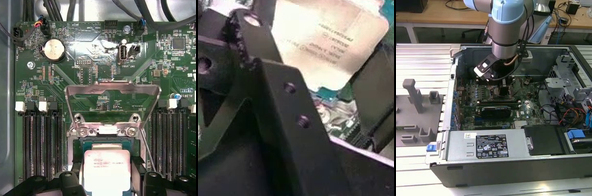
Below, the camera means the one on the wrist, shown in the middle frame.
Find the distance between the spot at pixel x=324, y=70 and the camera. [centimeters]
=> 15.6cm
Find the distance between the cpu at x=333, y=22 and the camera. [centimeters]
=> 14.3cm
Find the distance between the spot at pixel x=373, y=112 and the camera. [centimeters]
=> 13.2cm
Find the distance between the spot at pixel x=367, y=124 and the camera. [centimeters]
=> 13.3cm
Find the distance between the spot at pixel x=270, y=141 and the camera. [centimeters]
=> 7.7cm
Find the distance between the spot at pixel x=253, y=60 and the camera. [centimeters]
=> 9.3cm
